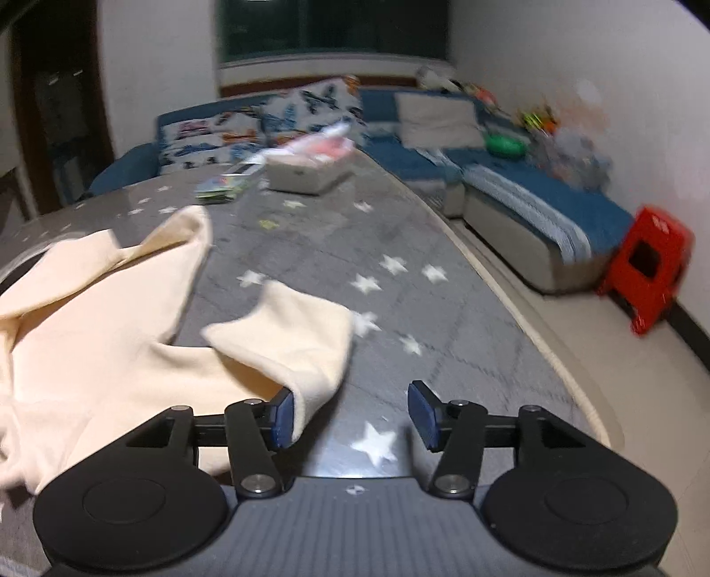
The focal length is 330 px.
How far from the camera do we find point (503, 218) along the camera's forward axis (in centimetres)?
135.8

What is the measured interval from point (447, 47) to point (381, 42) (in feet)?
2.206

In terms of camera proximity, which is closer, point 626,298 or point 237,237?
point 237,237

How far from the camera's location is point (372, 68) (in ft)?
7.108

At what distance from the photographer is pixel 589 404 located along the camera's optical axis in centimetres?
17.3

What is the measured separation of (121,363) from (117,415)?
47 millimetres

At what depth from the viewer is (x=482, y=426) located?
0.265ft

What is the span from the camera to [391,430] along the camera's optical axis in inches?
6.79

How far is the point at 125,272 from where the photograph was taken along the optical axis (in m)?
0.278

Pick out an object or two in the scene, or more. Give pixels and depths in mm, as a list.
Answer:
- short sleeve [289,337]: 195 mm

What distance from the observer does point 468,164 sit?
1.590 meters

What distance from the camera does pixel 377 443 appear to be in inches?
6.58

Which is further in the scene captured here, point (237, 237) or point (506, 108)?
point (506, 108)

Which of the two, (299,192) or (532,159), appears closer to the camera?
(299,192)

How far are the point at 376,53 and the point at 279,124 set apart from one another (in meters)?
1.358

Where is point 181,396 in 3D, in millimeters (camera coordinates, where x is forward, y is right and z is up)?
(166, -99, -50)

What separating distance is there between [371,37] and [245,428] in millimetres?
3167

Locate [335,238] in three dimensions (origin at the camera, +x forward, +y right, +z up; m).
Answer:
(0.328, -0.019, 0.070)
